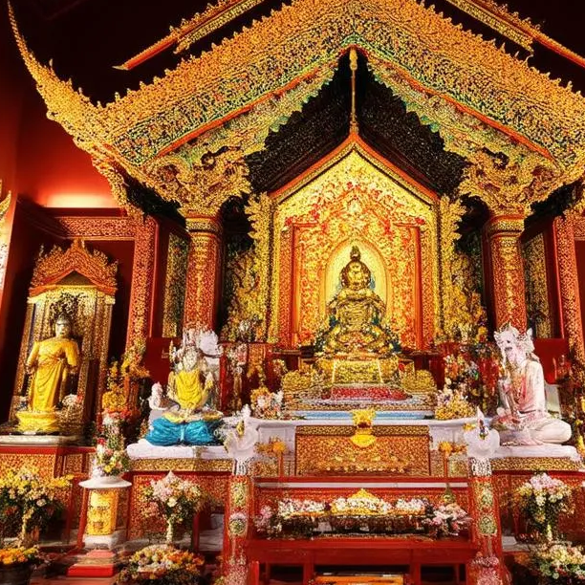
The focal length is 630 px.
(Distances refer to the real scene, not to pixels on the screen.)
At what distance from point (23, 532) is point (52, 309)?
9.41 feet

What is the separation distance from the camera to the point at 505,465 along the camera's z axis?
6.16 metres

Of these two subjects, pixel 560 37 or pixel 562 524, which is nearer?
pixel 562 524

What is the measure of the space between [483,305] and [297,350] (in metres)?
2.56

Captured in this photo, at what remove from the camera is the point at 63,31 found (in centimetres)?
985

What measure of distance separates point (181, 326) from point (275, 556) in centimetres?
450

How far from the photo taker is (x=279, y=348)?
8.36 meters

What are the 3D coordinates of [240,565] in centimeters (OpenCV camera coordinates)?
(-34, 189, 467)

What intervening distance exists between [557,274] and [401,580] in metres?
5.10

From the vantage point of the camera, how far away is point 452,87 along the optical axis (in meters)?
6.70

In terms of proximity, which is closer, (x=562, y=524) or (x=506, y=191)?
(x=562, y=524)

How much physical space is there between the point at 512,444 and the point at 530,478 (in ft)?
1.63

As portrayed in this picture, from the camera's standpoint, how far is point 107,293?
8.65 meters

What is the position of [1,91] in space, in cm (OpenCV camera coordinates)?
(-385, -270, 852)

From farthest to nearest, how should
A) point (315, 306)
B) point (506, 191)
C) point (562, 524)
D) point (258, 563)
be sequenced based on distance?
point (315, 306), point (506, 191), point (562, 524), point (258, 563)

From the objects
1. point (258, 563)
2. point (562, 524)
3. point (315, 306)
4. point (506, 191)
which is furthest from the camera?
point (315, 306)

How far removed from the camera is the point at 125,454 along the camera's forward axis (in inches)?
251

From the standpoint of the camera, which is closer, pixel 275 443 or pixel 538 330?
pixel 275 443

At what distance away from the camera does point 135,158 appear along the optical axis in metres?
6.92

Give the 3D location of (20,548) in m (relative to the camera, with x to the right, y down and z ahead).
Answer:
(-2.10, 1.97, 5.37)

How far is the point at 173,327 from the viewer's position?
8791 millimetres

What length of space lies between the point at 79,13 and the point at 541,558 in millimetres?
9742

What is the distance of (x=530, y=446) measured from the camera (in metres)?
6.28
